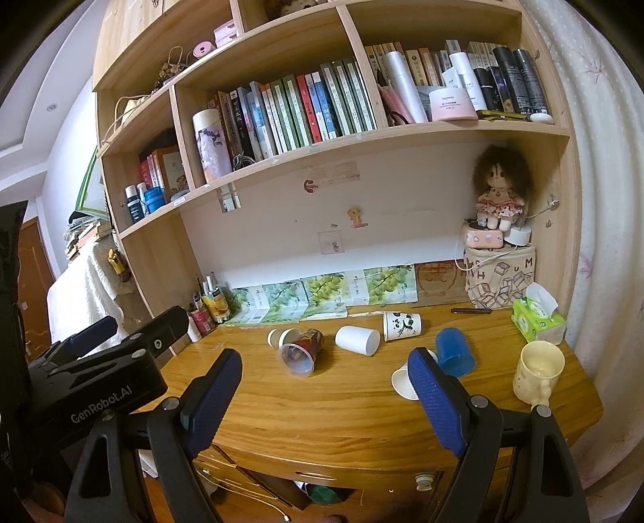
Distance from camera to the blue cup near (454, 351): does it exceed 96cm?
No.
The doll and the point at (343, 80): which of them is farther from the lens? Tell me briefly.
The doll is farther.
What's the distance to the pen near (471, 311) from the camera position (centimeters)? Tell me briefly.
Around 57.7cm.
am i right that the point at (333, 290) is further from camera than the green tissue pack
Yes.
